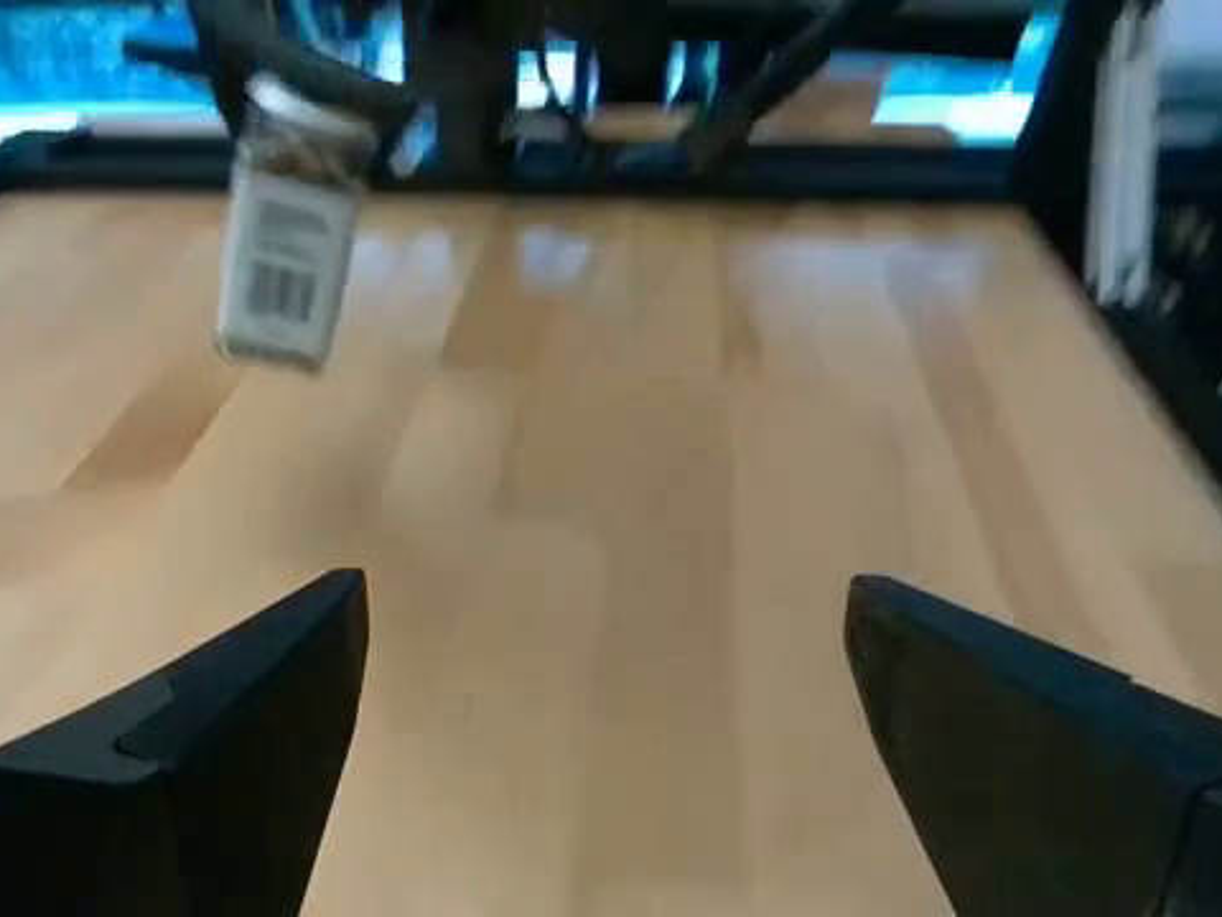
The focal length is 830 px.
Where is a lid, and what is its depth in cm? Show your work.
Location: (327, 123)
Endpoints: (247, 83), (370, 144)
Apparent span = √((370 − 247)² + (144 − 83)²) = 137 px
Physical span ≈ 4.2 cm
Depth = focal length × physical span ÷ apparent span = 830 × 4.2 ÷ 137 = 25.4 cm
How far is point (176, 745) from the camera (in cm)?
6.2
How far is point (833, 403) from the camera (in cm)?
37.6
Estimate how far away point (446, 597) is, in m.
0.300
